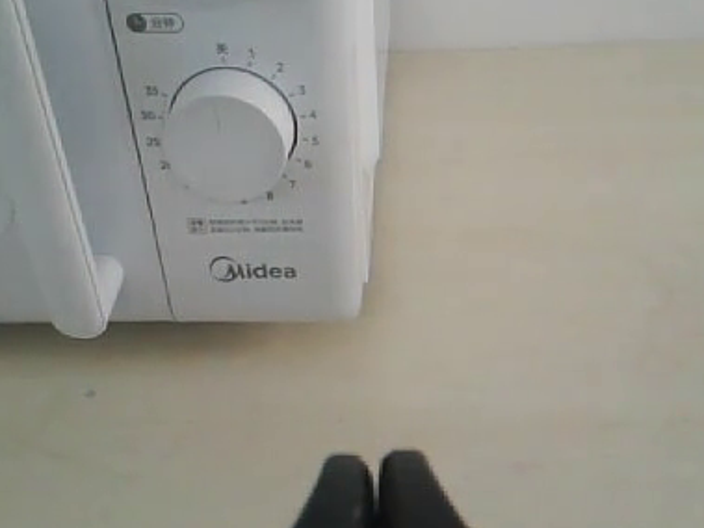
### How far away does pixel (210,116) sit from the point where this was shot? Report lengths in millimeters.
316 mm

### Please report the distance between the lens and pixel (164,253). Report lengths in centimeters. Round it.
37 cm

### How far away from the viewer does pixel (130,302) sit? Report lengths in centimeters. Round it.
39 cm

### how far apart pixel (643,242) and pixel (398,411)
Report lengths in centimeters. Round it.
17 cm

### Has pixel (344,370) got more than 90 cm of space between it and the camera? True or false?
false

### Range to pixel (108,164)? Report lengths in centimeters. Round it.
35 cm

